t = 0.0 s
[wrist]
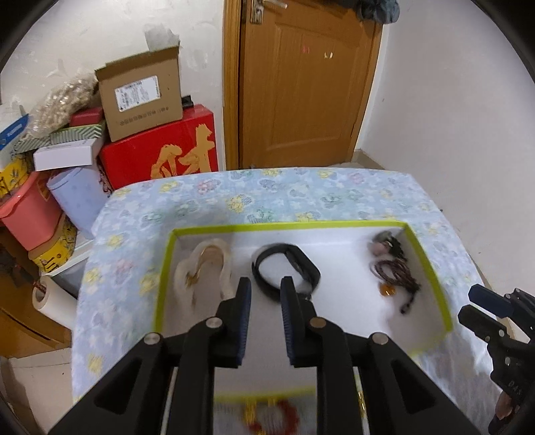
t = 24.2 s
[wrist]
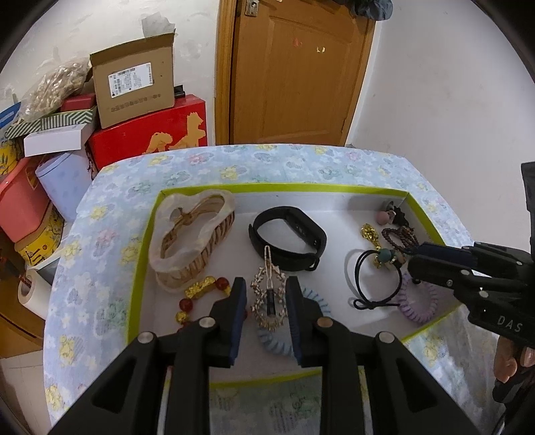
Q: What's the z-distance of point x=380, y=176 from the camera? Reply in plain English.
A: 286 mm or so.
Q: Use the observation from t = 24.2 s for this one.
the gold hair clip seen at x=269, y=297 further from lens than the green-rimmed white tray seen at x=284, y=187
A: Nope
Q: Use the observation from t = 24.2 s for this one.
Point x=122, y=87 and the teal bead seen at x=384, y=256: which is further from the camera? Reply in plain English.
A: Looks like point x=122, y=87.
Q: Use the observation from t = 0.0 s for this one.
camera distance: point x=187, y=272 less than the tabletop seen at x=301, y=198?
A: Yep
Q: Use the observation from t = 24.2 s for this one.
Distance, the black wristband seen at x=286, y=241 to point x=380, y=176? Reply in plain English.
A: Close to 219 mm.
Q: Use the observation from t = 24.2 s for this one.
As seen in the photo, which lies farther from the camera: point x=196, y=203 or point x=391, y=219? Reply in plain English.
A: The farther one is point x=391, y=219.
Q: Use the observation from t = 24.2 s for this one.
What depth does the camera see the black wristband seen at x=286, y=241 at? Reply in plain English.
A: Estimated at 181 mm.
